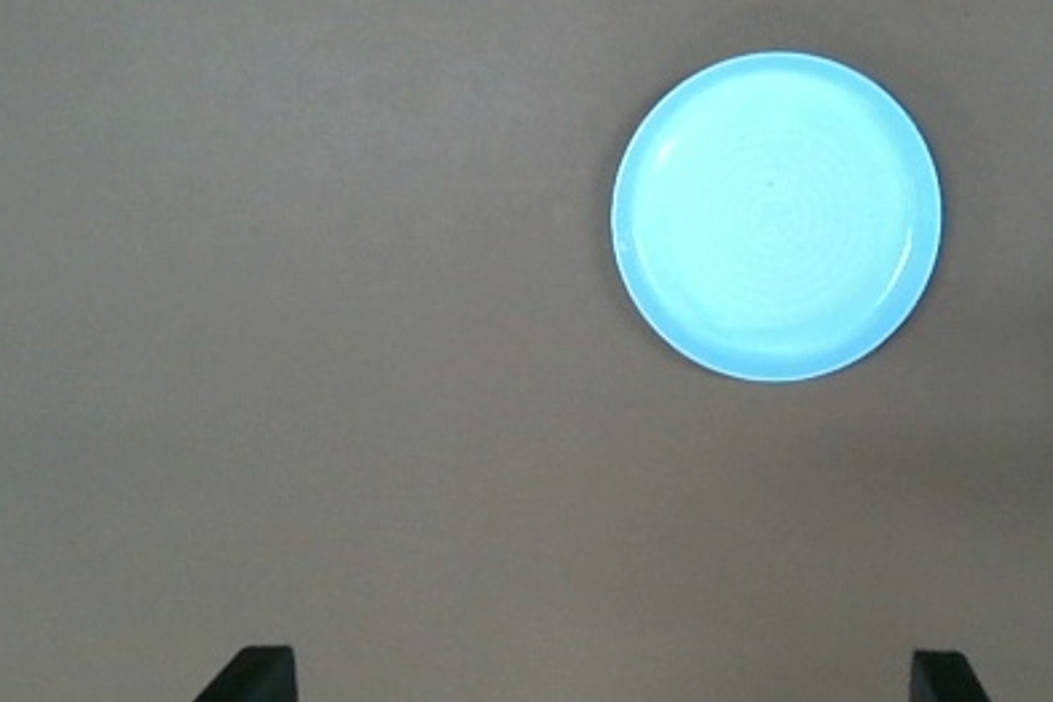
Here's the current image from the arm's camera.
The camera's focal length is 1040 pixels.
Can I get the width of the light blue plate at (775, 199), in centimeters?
Best guess: 18.6 centimeters.
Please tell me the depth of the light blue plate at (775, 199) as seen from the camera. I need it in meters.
Maybe 0.600 meters.
